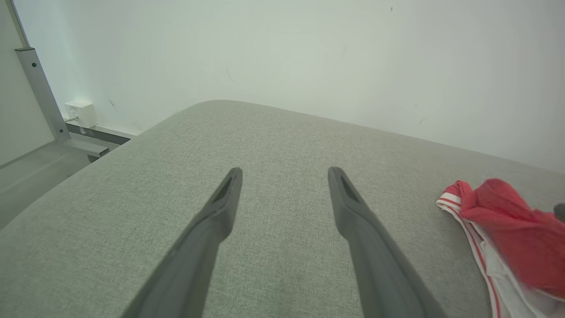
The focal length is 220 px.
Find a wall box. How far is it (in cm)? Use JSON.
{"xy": [79, 112], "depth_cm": 78.2}
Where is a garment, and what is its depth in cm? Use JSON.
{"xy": [507, 229], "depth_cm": 20.0}
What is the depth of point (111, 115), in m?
0.81
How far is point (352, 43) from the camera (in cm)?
55.0
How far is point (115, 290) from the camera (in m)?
0.16
